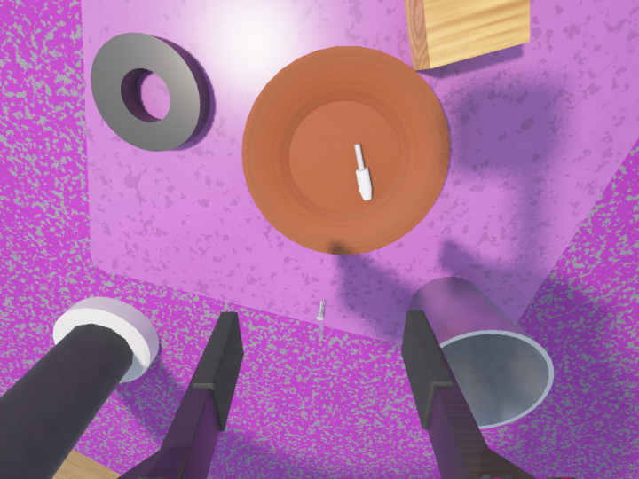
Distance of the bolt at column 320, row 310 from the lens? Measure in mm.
299 millimetres
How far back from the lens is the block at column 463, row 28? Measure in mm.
167 millimetres
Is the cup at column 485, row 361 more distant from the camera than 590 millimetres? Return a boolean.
false
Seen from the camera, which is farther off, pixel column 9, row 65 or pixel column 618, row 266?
pixel column 618, row 266
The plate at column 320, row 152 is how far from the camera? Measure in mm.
240 millimetres
